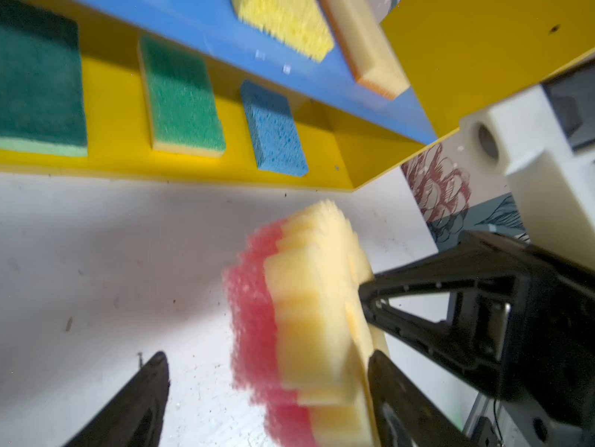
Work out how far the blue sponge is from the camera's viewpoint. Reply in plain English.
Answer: Looking through the camera, the blue sponge is about 32.7 centimetres away.
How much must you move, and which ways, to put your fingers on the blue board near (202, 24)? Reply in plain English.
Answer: Measured from the fingertips in the gripper frame, the blue board lies 3.1 centimetres left, 11.2 centimetres up and 8.7 centimetres forward.
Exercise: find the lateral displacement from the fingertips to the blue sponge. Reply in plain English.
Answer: To be in line with the blue sponge, the fingertips should slide 0.7 centimetres right.
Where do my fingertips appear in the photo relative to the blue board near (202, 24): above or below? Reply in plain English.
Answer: In the photo, the fingertips are below the blue board near (202, 24).
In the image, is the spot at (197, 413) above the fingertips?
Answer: No.
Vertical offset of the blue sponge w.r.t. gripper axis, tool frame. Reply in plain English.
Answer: Relative to where the jaws point in the wrist view, the blue sponge is 4.2 centimetres up.
